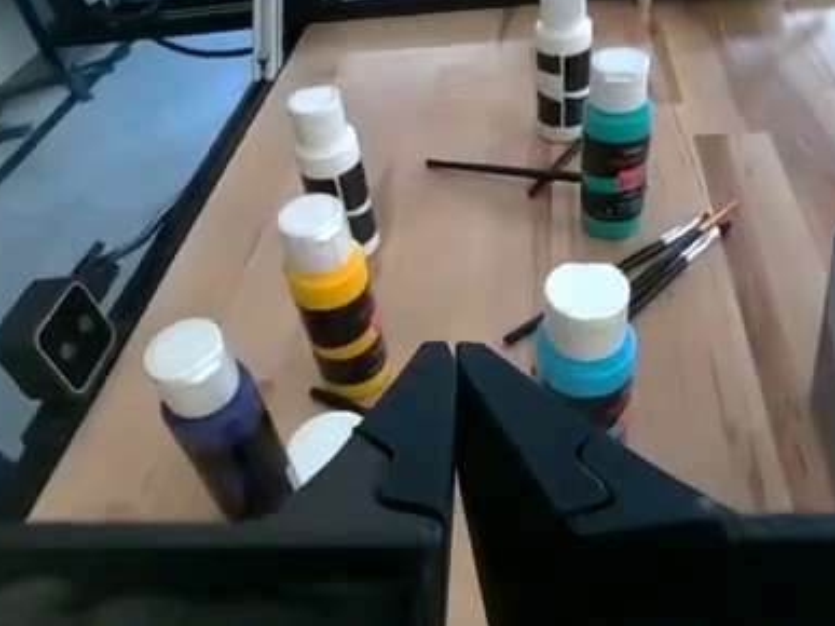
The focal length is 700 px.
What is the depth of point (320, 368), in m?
0.324
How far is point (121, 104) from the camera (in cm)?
255.6
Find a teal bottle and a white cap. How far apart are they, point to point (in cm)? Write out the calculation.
Teal bottle: at (620, 115), depth: about 33.7 cm
White cap: at (585, 286), depth: about 22.6 cm
Gap in the image plane: about 8.9 cm
Depth gap = 33.7 - 22.6 = 11.1 cm
Total distance = sqrt(gap in the image plane^2 + depth gap^2) = sqrt(8.9^2 + 11.1^2) = 14.2 cm
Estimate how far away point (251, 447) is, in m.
0.254
